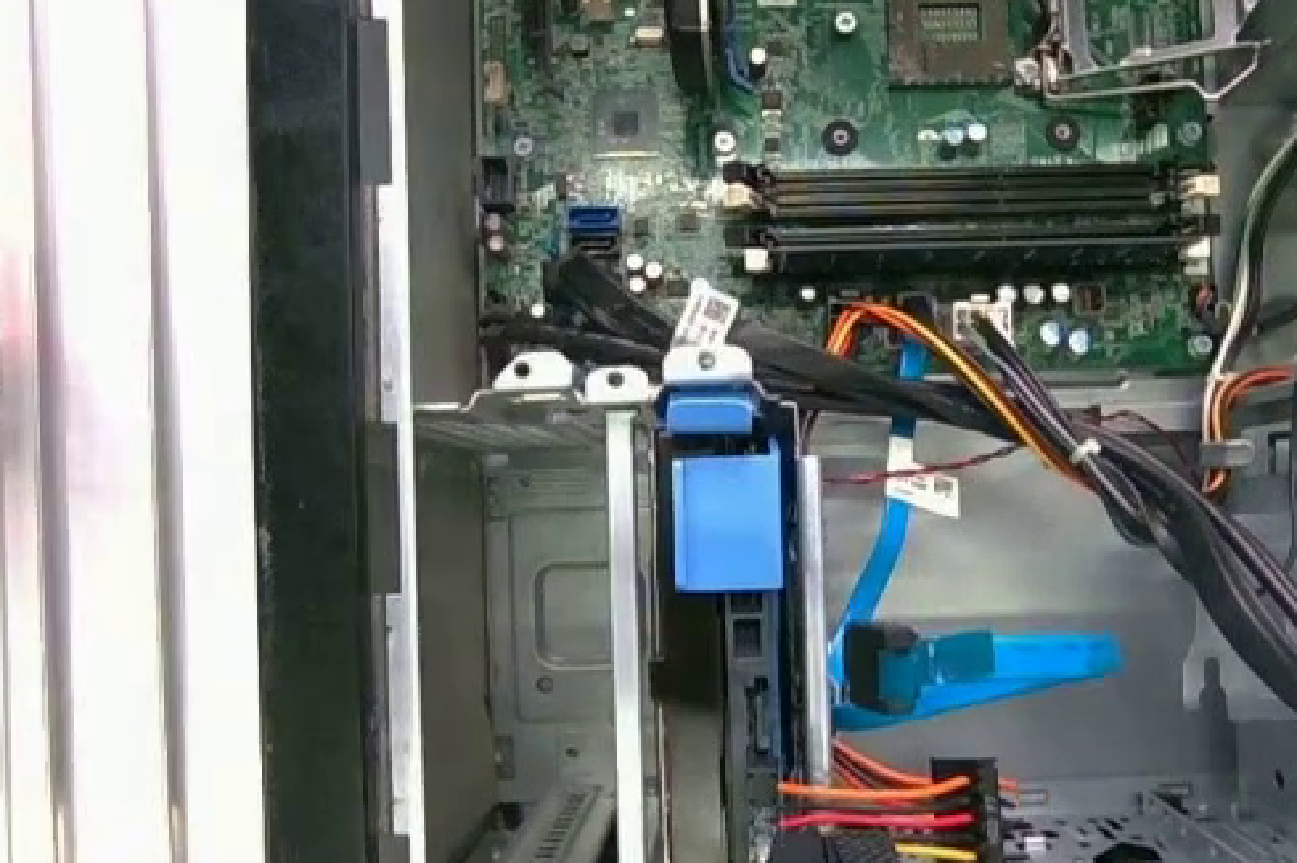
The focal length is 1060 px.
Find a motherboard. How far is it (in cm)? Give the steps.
Pixel: (803, 70)
Edges: (477, 100), (1210, 100)
Size in the image = 1210 - 477 = 733 px
Actual size ≈ 24.6 cm
Depth = focal length · actual size / size in the image = 1060 · 24.6 / 733 = 35.6 cm
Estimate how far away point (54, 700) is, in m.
0.363
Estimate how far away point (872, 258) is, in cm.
33.1
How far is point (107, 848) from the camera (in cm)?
36.3
